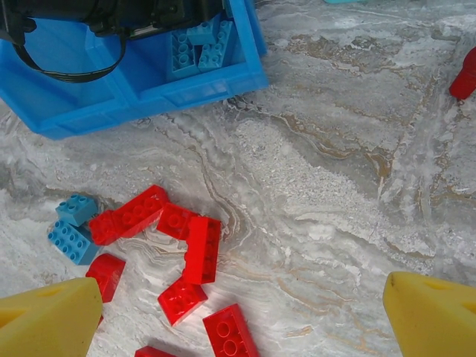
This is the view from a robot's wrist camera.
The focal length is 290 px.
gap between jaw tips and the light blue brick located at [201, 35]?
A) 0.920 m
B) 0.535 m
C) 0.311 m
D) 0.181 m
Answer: C) 0.311 m
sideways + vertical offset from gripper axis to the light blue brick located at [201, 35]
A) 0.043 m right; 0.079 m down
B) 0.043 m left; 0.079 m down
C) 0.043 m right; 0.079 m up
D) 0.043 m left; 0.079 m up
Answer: D) 0.043 m left; 0.079 m up
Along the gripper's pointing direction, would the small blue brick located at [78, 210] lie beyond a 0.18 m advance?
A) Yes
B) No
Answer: A) Yes
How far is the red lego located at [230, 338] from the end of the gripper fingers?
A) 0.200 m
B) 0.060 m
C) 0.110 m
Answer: A) 0.200 m
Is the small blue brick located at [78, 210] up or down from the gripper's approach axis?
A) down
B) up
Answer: A) down
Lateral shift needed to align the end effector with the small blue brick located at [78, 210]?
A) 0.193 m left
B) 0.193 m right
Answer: A) 0.193 m left
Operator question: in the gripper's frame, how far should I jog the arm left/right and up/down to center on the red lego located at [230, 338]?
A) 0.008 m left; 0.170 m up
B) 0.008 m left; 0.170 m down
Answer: B) 0.008 m left; 0.170 m down
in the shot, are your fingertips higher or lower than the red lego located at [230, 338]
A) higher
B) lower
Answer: A) higher
